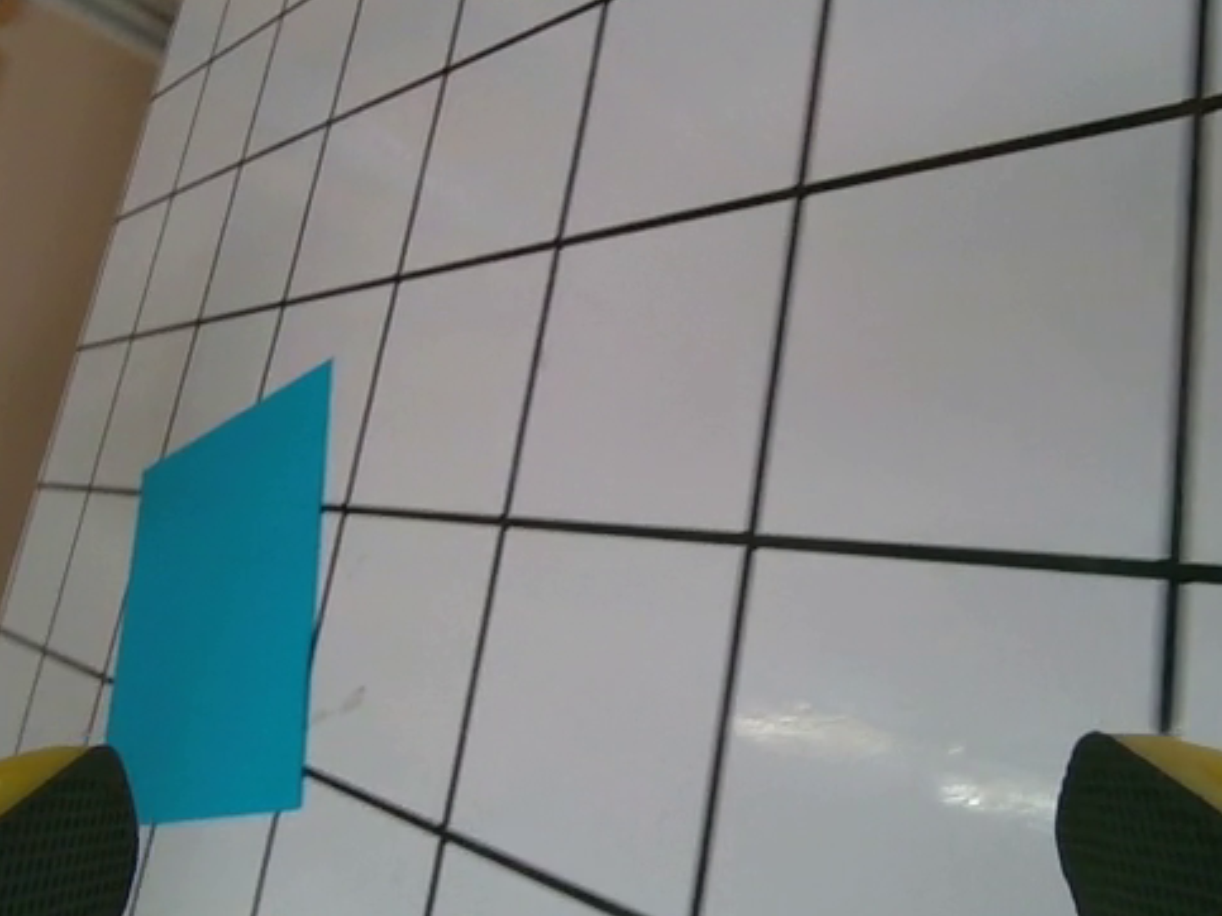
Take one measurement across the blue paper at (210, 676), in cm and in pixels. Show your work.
Physical span ≈ 18.6 cm
Edges: (199, 817), (231, 421)
Span in the image = sqrt((231 - 199)^2 + (817 - 421)^2) = 397 px
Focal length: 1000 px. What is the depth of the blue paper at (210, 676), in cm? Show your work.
Depth = focal length * physical span / span in the image = 1000 * 18.6 / 397 = 46.9 cm
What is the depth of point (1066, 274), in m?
0.223
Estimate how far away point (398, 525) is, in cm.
37.7
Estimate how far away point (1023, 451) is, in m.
0.219
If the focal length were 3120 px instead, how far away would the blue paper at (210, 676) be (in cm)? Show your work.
Depth = focal length * physical span / span in the image = 3120 * 18.6 / 397 = 146.2 cm
